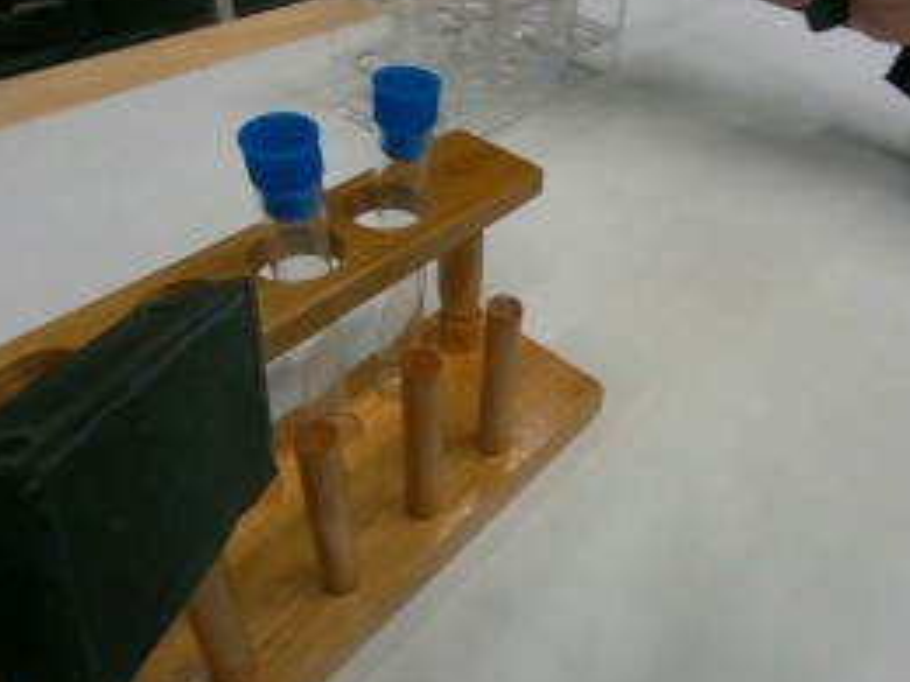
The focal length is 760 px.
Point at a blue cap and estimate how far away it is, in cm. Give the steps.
Position in the image: (278, 134)
Edges: (274, 112), (291, 219)
Apparent span = √((291 - 274)² + (219 - 112)²) = 108 px
Actual span ≈ 2.3 cm
Distance = focal length × actual span / apparent span = 760 × 2.3 / 108 = 16.2 cm
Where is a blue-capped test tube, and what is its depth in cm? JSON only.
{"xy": [407, 85], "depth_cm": 18.1}
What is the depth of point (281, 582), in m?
0.193
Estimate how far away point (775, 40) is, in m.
0.559
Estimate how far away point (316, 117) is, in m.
0.409
